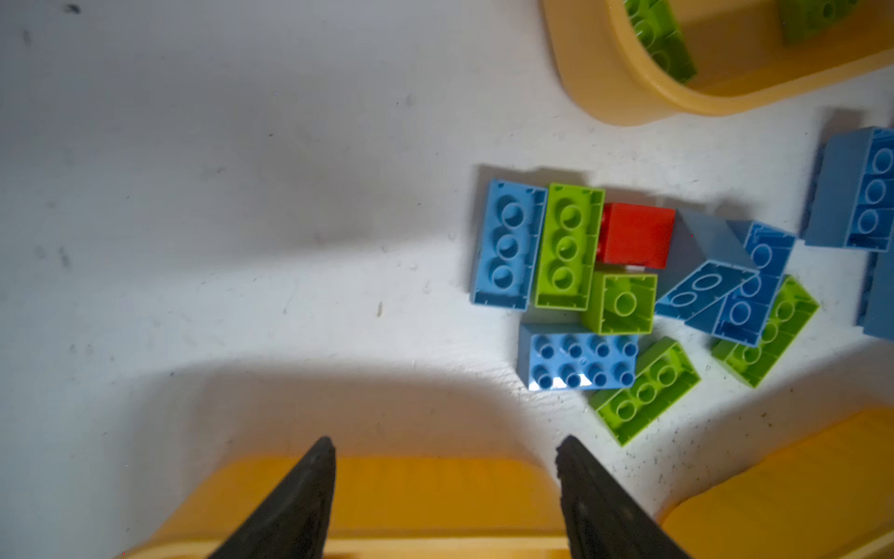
(1) If the aim is to nudge the long green brick at (746, 362) so it ends up further from the blue lego at (517, 202), should the gripper contact the long green brick at (746, 362) on its right or left side from the camera's perspective?
Solution: left
(2) If the arm picks up the blue brick at (709, 261) and sets it down on the blue lego at (517, 202), is its sideways motion in the image leftward?
Solution: yes
